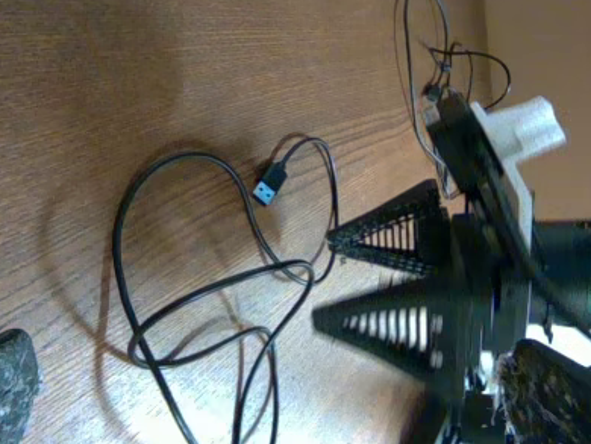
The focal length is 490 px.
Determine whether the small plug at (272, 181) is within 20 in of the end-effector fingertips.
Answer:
Yep.
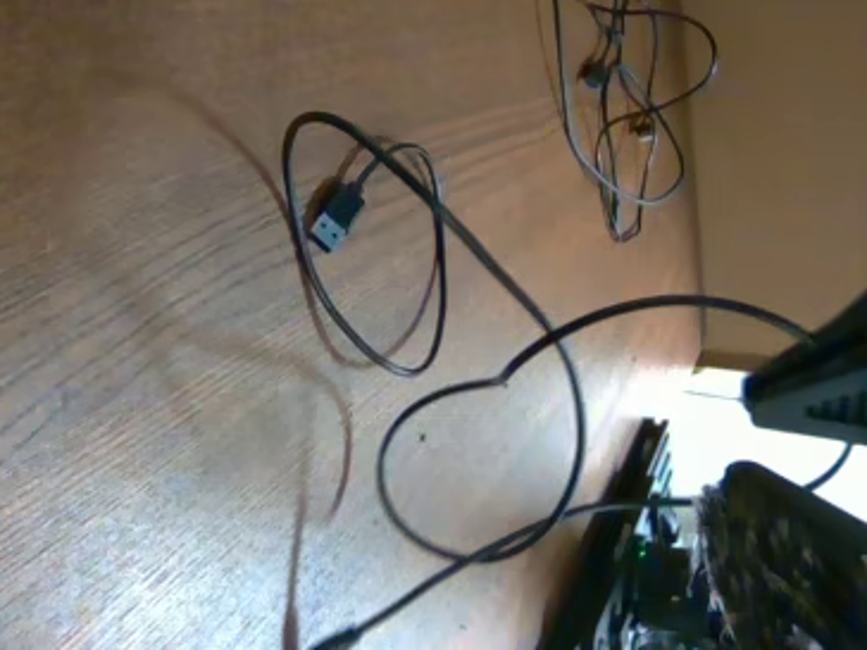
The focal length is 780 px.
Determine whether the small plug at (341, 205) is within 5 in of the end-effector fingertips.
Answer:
Nope.
